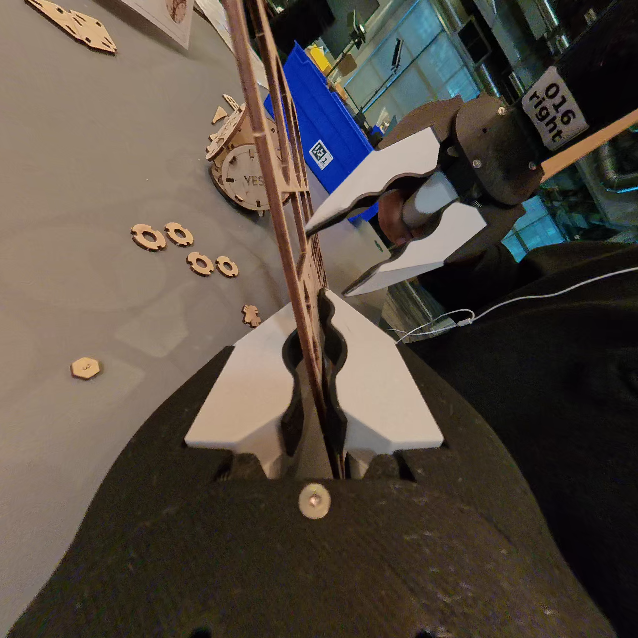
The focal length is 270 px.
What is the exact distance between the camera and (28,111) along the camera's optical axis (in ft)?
0.456

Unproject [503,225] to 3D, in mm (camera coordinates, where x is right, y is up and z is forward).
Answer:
(120, 61, 174)

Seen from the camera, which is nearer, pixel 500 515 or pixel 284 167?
pixel 500 515

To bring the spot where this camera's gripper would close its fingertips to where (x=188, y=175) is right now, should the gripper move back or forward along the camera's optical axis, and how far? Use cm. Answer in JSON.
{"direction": "forward", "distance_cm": 6.3}

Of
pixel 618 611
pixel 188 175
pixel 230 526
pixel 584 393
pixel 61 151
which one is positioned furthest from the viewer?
pixel 188 175

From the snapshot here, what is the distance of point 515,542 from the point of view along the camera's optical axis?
0.158 feet

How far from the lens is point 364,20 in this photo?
4.464 m

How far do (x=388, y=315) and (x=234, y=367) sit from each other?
293.7 centimetres

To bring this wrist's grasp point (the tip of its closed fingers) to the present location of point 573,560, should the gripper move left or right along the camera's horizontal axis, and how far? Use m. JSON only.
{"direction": "right", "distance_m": 0.126}

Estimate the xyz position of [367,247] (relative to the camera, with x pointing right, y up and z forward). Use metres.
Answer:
(0.101, 0.151, 0.561)

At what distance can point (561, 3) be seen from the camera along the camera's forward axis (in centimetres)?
292.4

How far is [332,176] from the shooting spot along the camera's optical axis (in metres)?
0.512

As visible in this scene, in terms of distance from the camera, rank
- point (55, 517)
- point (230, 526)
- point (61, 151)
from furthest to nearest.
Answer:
point (61, 151)
point (55, 517)
point (230, 526)

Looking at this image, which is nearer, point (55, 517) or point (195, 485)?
point (195, 485)

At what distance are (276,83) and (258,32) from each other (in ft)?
0.047

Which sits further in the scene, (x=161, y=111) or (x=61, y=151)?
(x=161, y=111)

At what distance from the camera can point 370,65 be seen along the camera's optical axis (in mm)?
4912

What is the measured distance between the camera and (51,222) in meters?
0.122

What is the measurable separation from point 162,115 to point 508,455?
12.58 inches

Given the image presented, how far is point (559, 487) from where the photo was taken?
0.491ft

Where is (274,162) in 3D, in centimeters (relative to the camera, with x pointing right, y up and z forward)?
(-1.2, 4.0, 6.9)

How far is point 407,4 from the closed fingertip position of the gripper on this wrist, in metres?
7.180

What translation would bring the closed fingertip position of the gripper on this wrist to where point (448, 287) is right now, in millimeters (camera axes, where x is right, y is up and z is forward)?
(162, 25, 184)

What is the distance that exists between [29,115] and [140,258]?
0.090 meters

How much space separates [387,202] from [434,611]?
0.792 feet

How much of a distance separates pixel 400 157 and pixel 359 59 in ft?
22.067

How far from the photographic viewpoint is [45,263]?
0.112m
